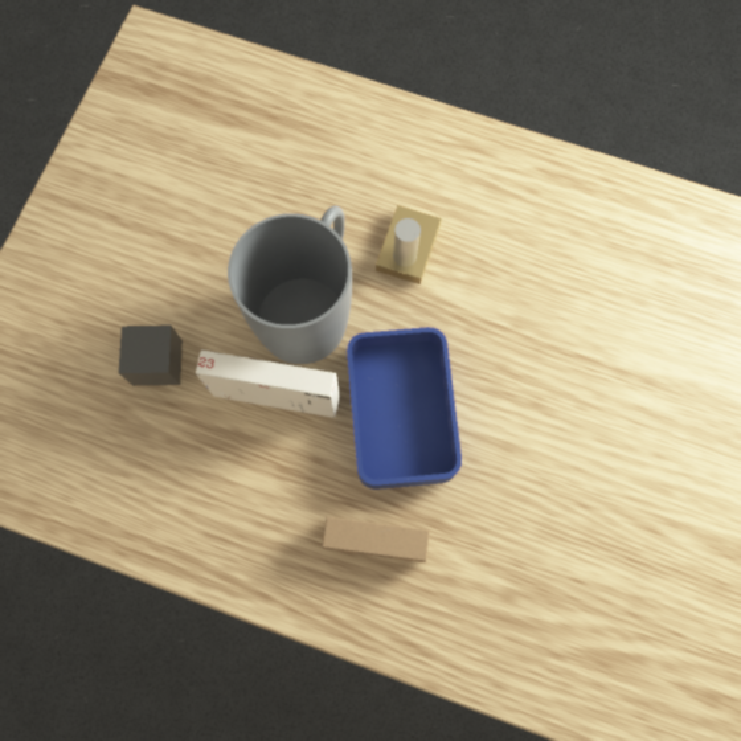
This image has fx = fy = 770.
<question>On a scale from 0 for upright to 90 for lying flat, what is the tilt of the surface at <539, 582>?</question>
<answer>approx. 90°</answer>
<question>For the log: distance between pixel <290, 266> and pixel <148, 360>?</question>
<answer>approx. 5.8 inches</answer>
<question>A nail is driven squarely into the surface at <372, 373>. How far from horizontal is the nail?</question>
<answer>approx. 90°</answer>
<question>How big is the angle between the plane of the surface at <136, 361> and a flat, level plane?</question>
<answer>approx. 0°</answer>
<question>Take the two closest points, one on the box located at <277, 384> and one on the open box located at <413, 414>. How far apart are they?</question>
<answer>approx. 0.4 inches</answer>
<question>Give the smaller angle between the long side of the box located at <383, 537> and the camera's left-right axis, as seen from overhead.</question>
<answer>approx. 7°</answer>
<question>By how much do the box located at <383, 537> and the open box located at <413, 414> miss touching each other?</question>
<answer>approx. 1.2 inches</answer>
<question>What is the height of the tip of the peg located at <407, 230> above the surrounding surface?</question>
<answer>approx. 2.1 inches</answer>
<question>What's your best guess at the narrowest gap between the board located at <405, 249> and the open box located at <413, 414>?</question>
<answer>approx. 2.1 inches</answer>
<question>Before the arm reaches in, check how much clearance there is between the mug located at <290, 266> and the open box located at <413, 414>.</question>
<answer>approx. 0.3 inches</answer>
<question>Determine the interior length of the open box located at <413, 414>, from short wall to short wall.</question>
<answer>approx. 4.9 inches</answer>
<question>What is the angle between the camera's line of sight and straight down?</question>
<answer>approx. 16°</answer>
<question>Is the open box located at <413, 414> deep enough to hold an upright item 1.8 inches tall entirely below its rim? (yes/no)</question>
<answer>no</answer>
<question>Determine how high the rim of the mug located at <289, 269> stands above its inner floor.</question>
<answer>approx. 4.4 inches</answer>
